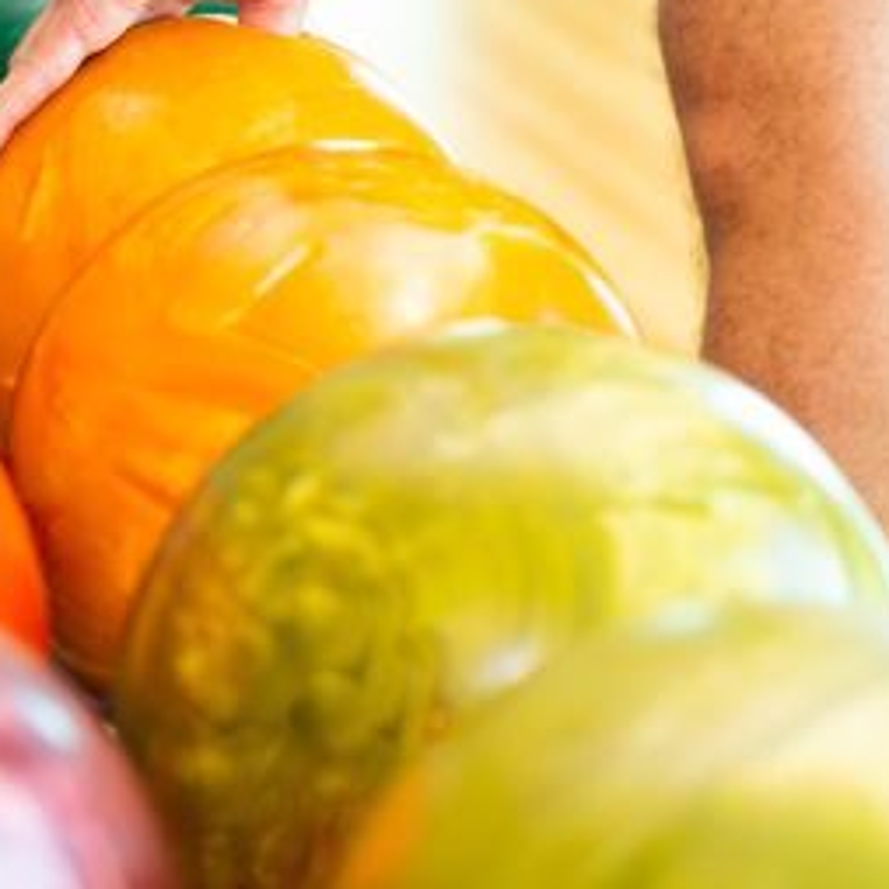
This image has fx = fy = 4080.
please estimate depth for the bowling ball near (253, 337)
Report lengths in feet. -> 4.4
